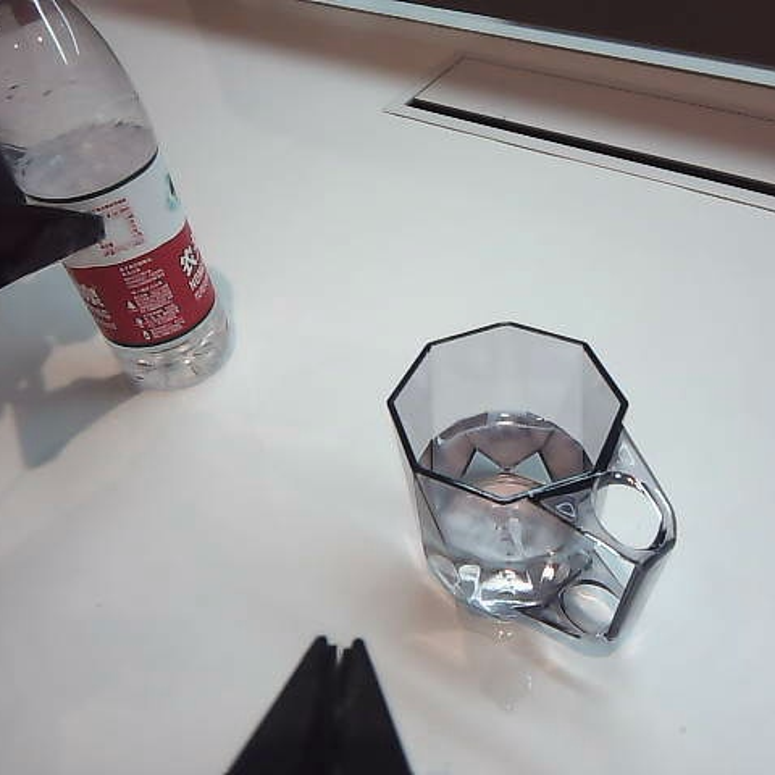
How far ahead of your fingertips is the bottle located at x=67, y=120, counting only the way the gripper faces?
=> 0.232 m
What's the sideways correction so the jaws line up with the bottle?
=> 0.129 m to the left
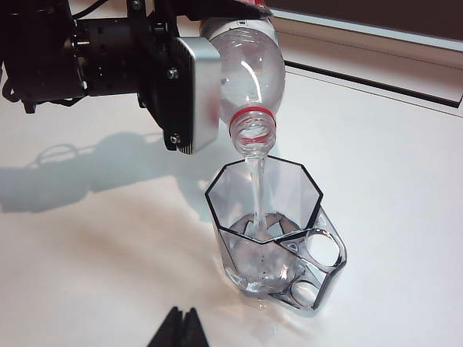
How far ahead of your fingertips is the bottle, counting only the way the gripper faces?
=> 0.189 m
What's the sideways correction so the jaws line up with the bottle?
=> 0.029 m to the right
